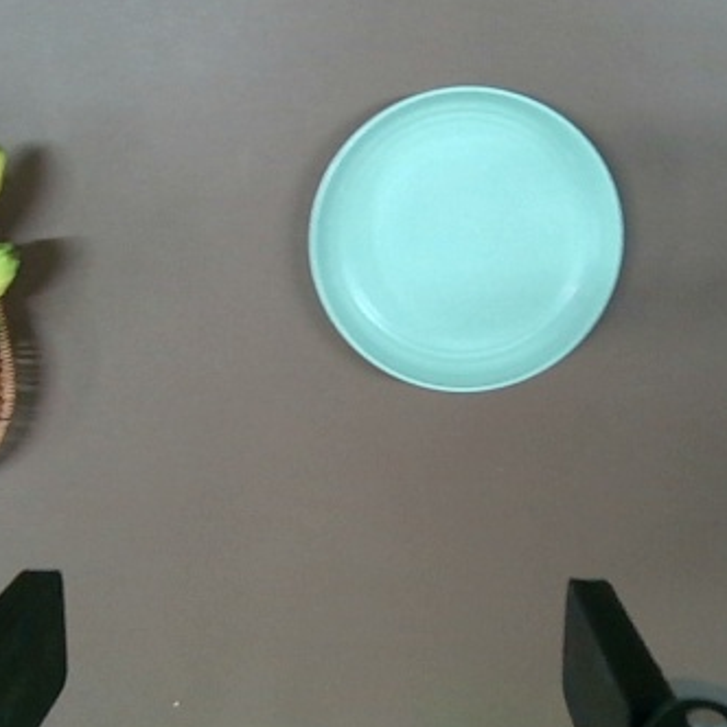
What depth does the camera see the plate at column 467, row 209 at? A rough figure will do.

Roughly 0.56 metres

